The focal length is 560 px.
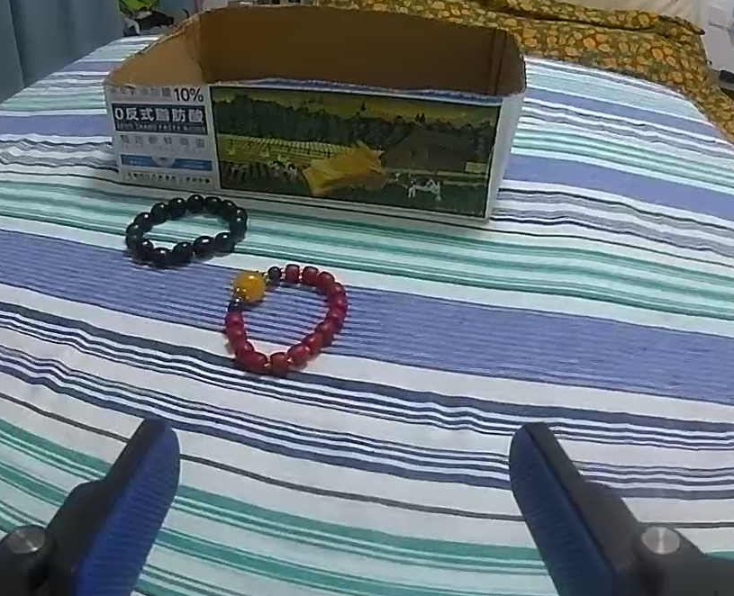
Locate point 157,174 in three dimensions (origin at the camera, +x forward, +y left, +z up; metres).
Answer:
(0.372, 0.151, 0.089)

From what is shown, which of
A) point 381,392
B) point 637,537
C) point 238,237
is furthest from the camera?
point 238,237

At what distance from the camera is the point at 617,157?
0.45 m

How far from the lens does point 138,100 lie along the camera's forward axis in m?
0.34

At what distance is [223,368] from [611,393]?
184mm

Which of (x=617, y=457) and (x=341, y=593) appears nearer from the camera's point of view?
(x=341, y=593)

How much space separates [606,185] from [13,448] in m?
0.43

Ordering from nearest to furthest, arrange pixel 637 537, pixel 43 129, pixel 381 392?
pixel 637 537 → pixel 381 392 → pixel 43 129

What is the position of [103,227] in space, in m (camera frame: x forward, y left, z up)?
(0.337, 0.175, 0.046)

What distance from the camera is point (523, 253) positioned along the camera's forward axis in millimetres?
330

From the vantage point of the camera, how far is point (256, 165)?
0.36 m

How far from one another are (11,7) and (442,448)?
1.89m

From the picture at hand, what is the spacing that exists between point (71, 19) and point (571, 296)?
193.0 centimetres

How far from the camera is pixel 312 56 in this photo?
486 mm

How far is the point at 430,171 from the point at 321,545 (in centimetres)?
23.6

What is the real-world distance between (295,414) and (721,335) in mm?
244

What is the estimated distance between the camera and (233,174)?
363 mm

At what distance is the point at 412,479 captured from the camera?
0.21 metres

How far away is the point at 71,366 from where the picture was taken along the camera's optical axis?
0.24 metres

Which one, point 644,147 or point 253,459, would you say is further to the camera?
point 644,147

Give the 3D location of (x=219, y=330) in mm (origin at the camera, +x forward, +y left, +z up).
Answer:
(269, 73, -17)

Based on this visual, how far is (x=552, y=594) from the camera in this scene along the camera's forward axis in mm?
169

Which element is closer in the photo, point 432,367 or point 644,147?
point 432,367
